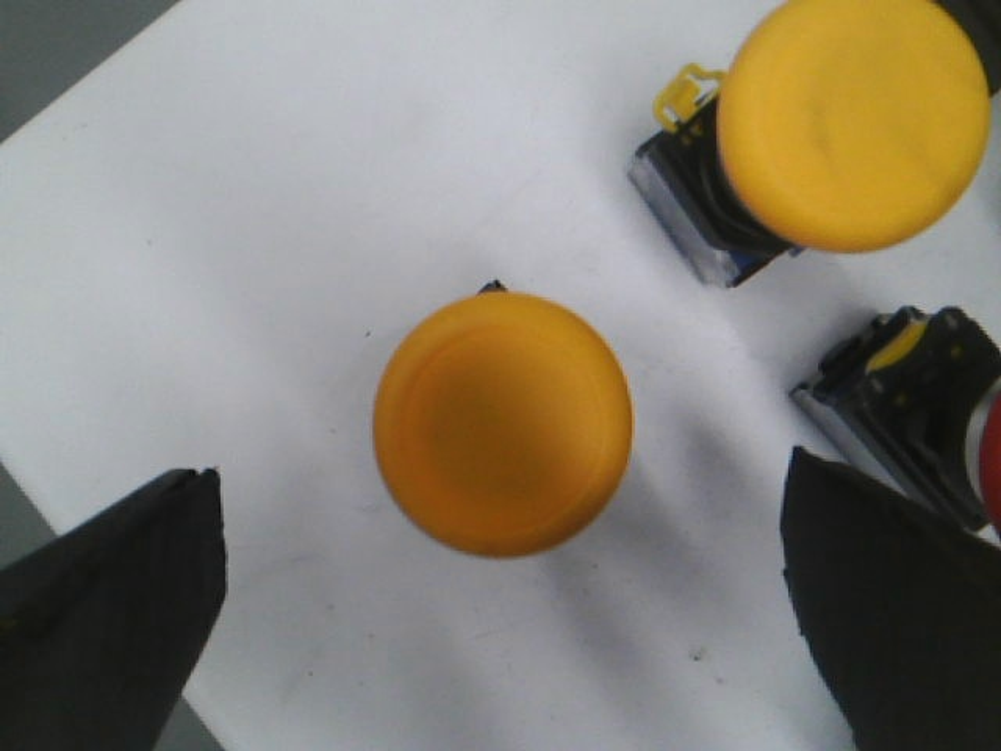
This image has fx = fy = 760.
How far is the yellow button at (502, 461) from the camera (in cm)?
11.1
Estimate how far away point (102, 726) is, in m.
0.07
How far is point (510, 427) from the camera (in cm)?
10.9
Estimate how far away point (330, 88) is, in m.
0.18
